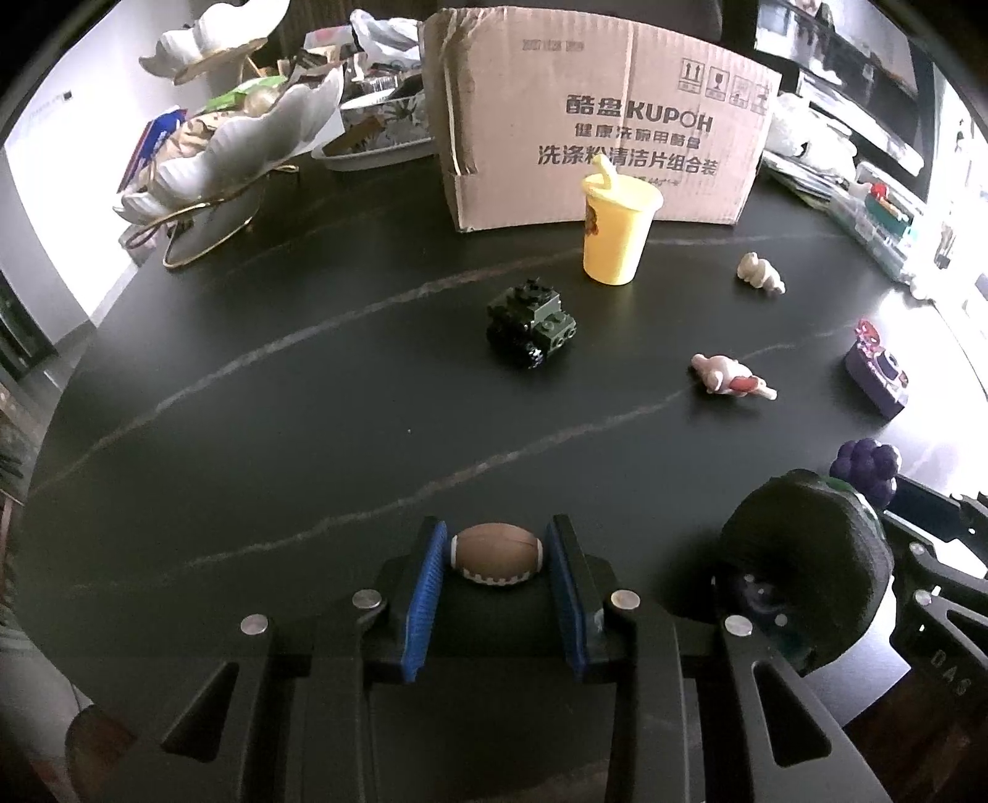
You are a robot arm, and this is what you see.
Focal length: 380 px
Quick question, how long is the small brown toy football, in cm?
about 2.8 centimeters

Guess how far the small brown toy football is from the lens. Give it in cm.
about 10.9 centimeters

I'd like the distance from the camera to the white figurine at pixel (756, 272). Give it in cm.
about 18.8 centimeters

